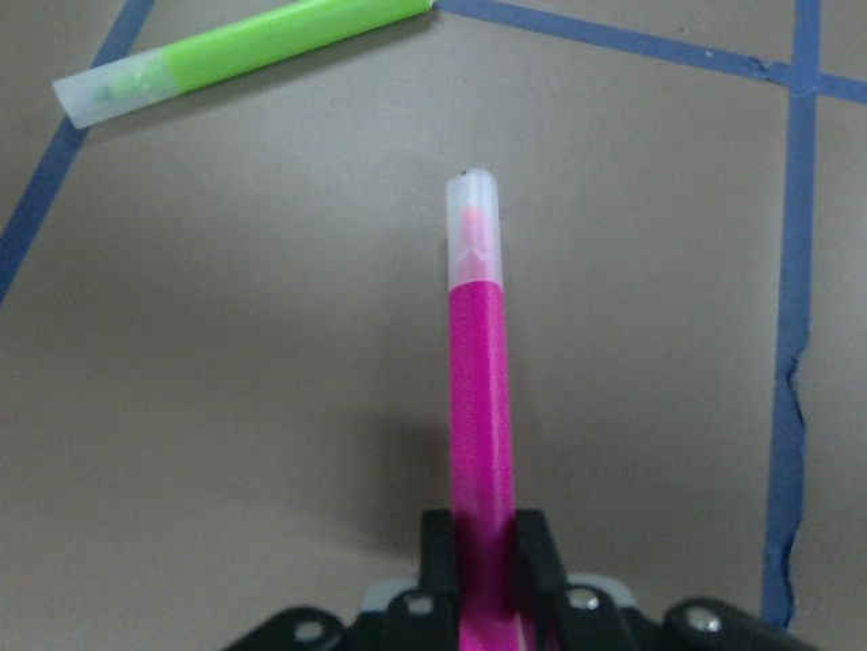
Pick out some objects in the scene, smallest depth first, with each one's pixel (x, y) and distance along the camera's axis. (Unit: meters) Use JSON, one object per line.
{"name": "blue tape", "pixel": [785, 510], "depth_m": 0.177}
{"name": "blue tape", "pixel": [16, 238], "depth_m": 0.197}
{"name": "green marker", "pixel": [121, 87], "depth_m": 0.203}
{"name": "blue tape", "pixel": [713, 57], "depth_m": 0.230}

